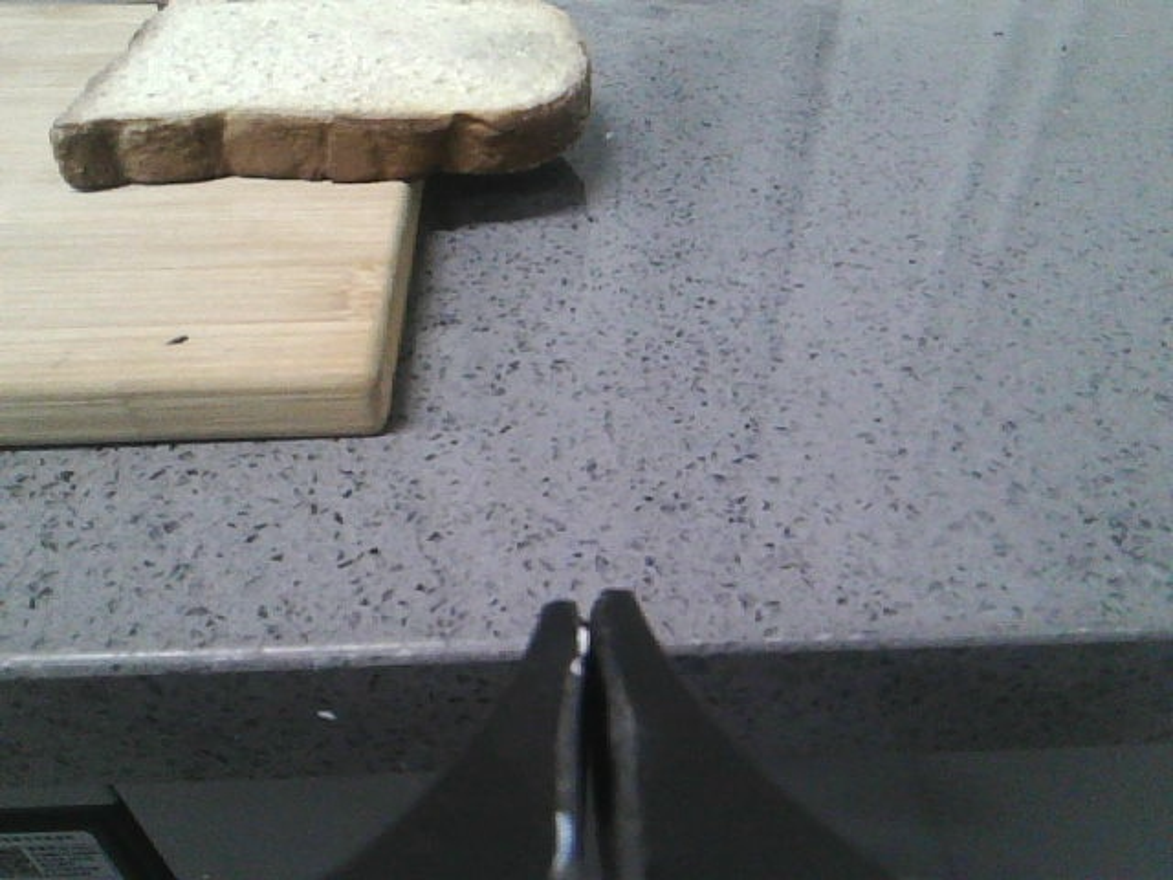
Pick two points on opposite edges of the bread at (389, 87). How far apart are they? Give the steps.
Actual span ≈ 13.8 cm
Edge pixels: (80, 96), (589, 82)
Span in pixels = sqrt((589 - 80)^2 + (96 - 82)^2) = 509 px
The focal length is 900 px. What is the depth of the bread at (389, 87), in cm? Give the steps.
Depth = focal length * actual span / span in pixels = 900 * 13.8 / 509 = 24.4 cm
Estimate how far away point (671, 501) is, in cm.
18.1
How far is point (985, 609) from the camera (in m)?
0.162
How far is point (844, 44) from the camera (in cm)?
38.4
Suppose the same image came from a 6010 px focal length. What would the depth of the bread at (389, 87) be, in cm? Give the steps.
Depth = focal length * actual span / span in pixels = 6010 * 13.8 / 509 = 162.9 cm
